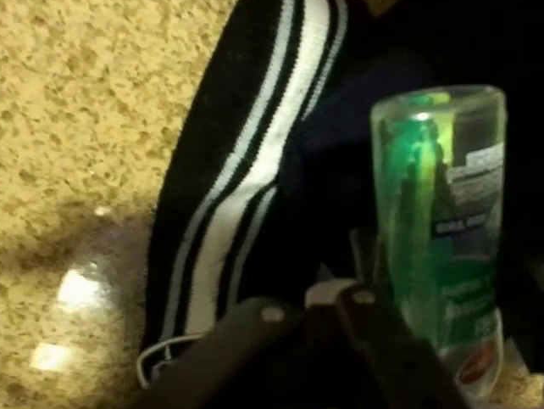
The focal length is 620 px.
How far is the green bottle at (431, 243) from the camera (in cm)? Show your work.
Real span ≈ 3.1 cm
Opposite edges: (377, 243), (498, 243)
Span in pixels = 498 - 377 = 121 px
Depth = focal length × real span / span in pixels = 620 × 3.1 / 121 = 15.9 cm
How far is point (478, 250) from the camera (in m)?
0.16
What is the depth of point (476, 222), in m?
0.15
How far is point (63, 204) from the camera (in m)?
0.29
